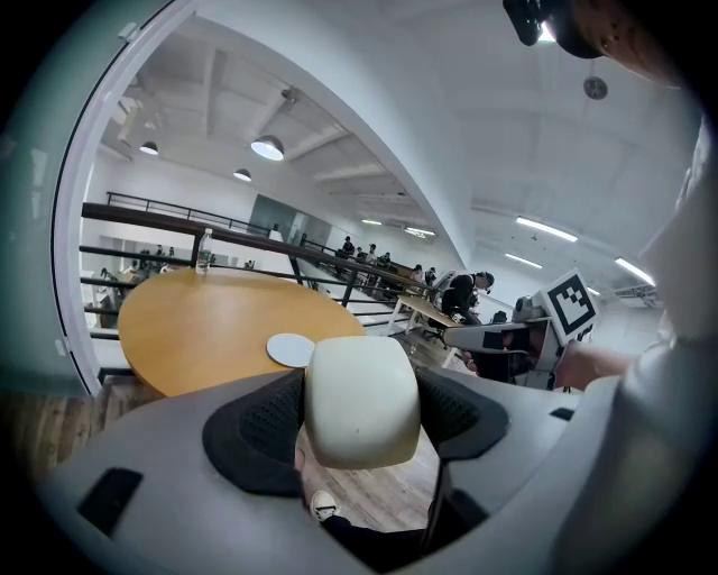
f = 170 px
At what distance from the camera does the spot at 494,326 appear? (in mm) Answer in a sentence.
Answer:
Measured from the camera, the spot at 494,326 is 165 millimeters away.
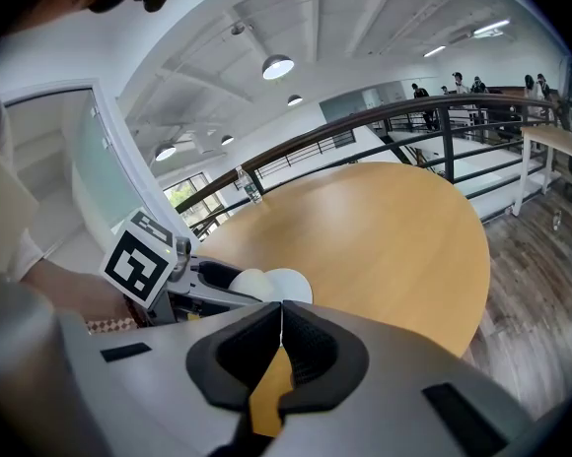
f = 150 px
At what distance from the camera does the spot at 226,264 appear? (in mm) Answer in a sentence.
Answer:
Measured from the camera, the spot at 226,264 is 234 millimeters away.
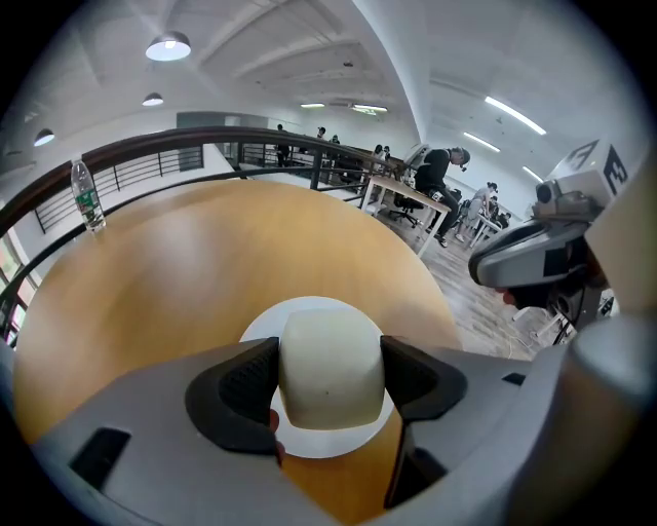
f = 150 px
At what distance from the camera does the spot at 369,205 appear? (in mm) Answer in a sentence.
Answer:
Measured from the camera, the spot at 369,205 is 2811 millimeters away.
